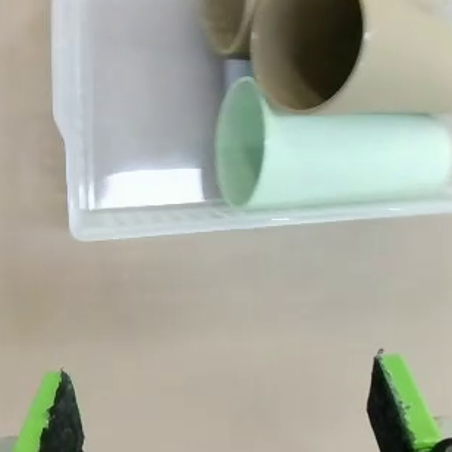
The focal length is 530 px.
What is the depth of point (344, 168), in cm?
31.8
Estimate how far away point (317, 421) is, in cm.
41.6
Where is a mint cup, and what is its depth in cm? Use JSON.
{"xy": [339, 157], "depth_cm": 31.4}
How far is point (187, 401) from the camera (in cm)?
39.0
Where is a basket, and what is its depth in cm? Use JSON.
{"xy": [134, 77], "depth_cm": 36.8}
